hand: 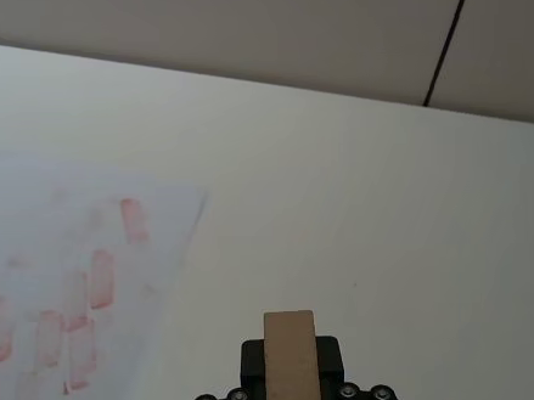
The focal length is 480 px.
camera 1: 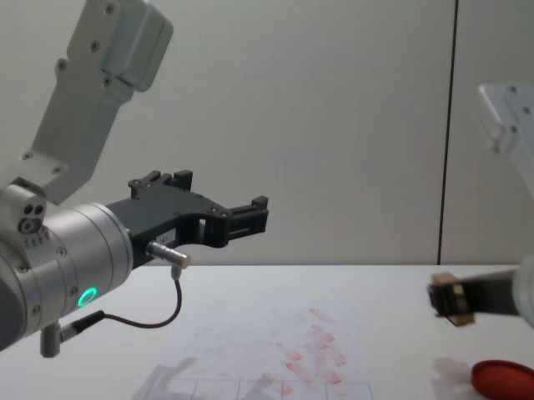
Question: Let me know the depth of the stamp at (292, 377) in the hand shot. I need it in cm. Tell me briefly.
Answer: Approximately 15 centimetres.

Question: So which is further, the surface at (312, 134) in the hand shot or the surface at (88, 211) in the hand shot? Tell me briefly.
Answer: The farther one is the surface at (312, 134) in the hand shot.

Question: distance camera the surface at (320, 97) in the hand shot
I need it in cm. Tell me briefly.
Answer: Estimated at 43 centimetres.

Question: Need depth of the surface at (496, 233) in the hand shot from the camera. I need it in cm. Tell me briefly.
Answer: Approximately 34 centimetres.

